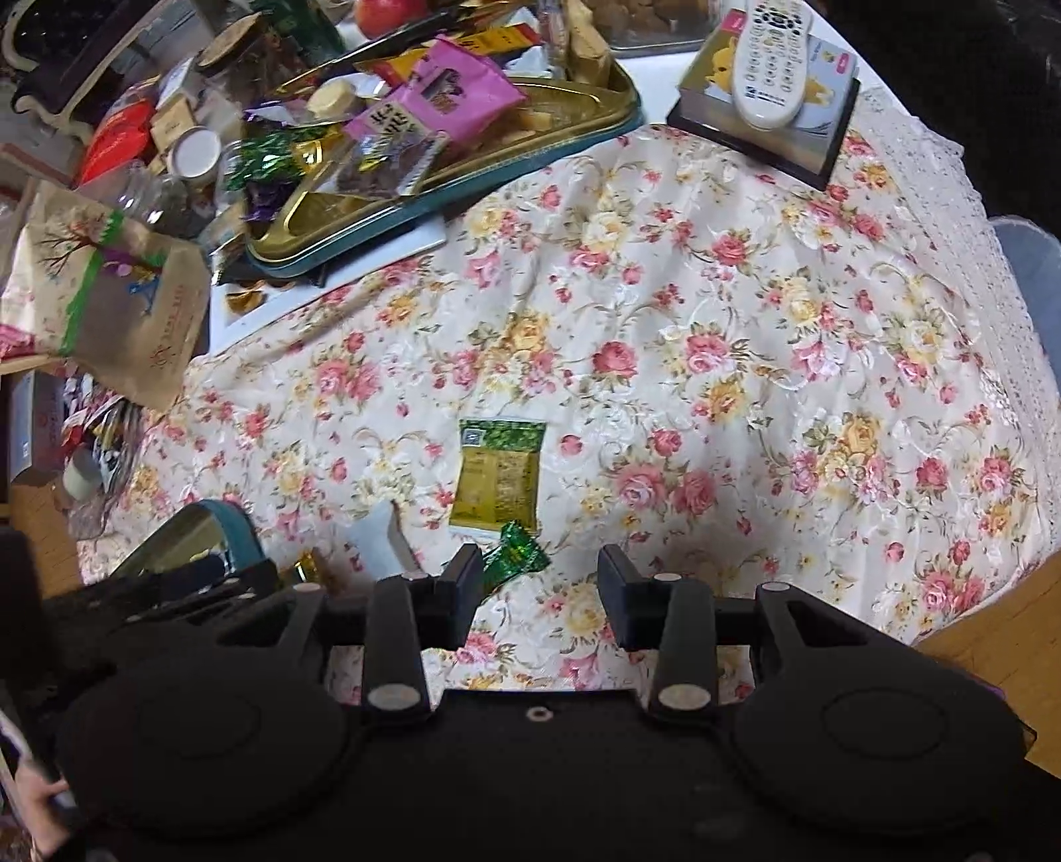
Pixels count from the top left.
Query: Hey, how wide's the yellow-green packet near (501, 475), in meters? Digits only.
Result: 0.046
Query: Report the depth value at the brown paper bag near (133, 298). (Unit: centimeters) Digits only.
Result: 29.3
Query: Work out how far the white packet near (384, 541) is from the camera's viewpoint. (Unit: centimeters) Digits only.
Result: 28.1
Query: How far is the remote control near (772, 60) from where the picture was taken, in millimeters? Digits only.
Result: 223
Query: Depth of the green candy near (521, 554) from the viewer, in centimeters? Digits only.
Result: 27.3
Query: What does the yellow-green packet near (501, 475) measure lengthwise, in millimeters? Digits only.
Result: 64
